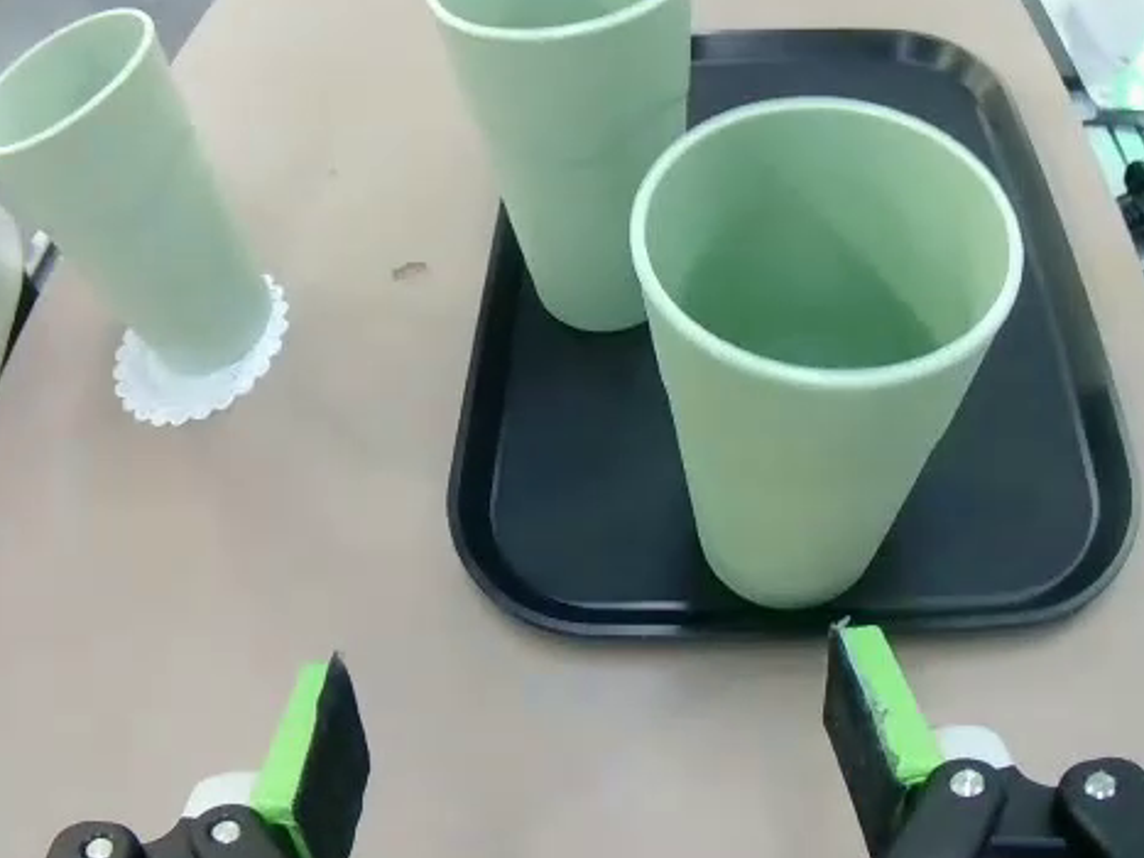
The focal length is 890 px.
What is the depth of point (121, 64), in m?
0.315
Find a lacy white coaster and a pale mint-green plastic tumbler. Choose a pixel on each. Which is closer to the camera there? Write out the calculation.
Lacy white coaster: pixel (158, 395), depth ~ 39.0 cm
Pale mint-green plastic tumbler: pixel (562, 3), depth ~ 31.8 cm
Compare the depths: 31.8 < 39.0
Answer: pale mint-green plastic tumbler
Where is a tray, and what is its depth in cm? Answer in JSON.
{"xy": [572, 530], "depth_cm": 32.7}
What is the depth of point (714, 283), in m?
0.243
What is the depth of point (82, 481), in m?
0.368
